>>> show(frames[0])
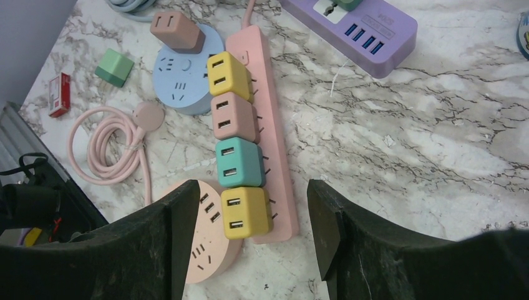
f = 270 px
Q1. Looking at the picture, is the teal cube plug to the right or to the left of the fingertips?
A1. left

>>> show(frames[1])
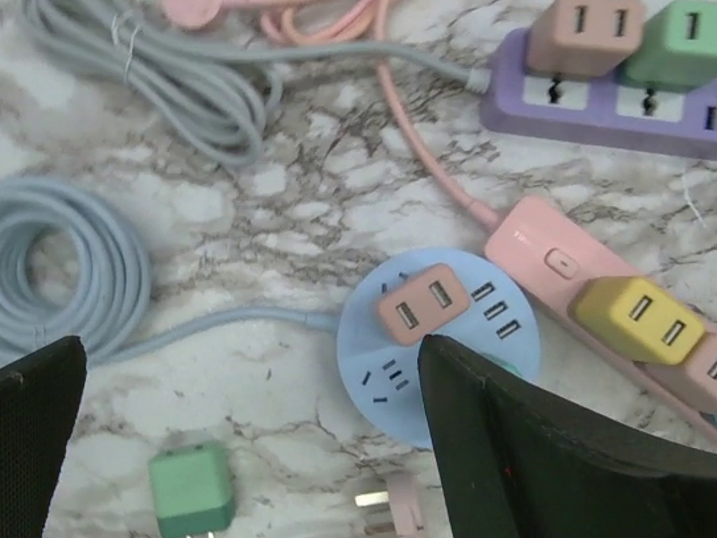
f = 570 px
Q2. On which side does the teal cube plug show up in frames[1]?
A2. right

